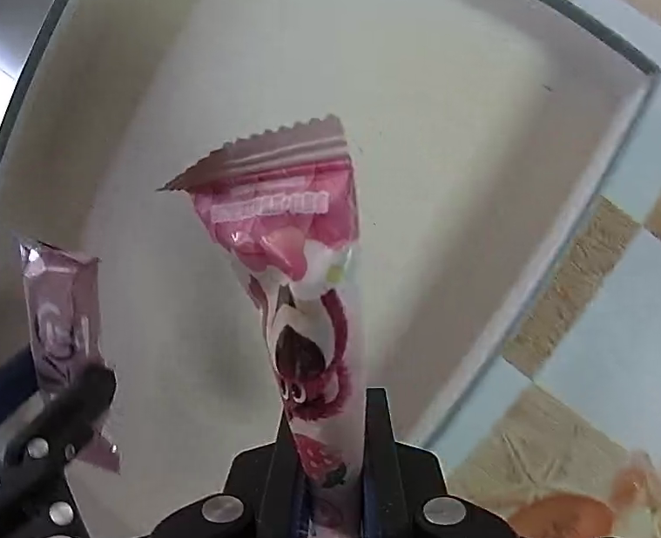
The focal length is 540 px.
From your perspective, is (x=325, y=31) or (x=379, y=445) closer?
(x=379, y=445)

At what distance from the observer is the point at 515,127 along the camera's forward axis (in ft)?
0.573

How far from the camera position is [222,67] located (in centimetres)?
20.2

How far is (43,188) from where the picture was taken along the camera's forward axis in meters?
0.232

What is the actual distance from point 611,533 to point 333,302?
198 millimetres

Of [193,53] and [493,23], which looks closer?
[493,23]

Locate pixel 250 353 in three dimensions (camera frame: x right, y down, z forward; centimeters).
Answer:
(-3.2, 3.4, 21.2)

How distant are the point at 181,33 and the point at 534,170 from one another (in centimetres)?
15.2

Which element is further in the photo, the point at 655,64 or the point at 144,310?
the point at 144,310

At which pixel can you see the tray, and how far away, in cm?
(422, 38), 17.8 cm

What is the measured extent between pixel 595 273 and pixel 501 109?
71mm

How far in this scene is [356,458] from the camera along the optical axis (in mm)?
83

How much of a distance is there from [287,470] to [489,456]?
0.473 feet

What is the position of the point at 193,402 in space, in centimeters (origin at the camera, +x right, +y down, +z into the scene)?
(-6.0, 5.8, 22.4)

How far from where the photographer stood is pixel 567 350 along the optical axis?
0.190 meters

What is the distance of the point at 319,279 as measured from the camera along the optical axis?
0.073 m

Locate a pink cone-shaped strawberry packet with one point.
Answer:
(293, 229)

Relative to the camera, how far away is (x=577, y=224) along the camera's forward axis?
0.590 ft

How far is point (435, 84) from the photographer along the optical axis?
0.589 feet
